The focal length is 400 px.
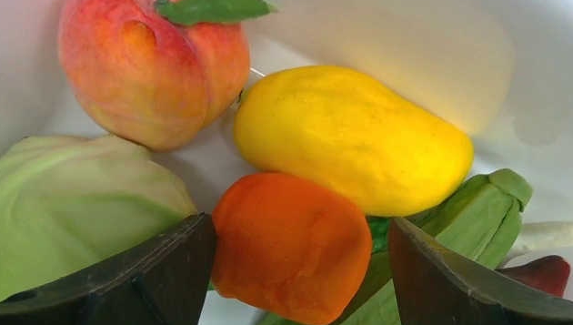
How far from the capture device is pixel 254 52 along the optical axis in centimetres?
18.0

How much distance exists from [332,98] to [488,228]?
10.0 cm

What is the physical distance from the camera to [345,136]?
0.551 feet

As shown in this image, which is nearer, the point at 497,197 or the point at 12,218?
the point at 12,218

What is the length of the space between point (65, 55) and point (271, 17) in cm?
7.8

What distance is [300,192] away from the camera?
15.9 centimetres

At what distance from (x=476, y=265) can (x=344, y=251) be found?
6.2cm

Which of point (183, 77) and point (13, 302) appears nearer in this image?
point (13, 302)

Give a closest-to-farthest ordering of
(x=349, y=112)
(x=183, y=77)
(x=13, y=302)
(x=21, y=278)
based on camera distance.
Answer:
(x=13, y=302)
(x=21, y=278)
(x=183, y=77)
(x=349, y=112)

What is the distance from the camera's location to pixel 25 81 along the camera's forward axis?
158mm

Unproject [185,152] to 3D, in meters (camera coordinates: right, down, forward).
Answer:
(-0.052, -0.005, 0.209)

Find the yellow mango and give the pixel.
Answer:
(353,137)

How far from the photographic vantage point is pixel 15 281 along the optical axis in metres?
0.118

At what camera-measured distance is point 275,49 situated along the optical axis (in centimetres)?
17.9

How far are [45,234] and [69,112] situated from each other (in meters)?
0.085

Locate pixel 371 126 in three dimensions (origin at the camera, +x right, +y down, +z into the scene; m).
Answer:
(0.037, -0.015, 0.170)

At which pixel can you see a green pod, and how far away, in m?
[467,220], 0.185 m

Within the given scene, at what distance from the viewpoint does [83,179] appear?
0.131 m

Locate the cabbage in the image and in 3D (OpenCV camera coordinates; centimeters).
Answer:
(39,202), at (-7.5, 1.2, 12.4)

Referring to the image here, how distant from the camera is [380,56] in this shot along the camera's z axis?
0.167m
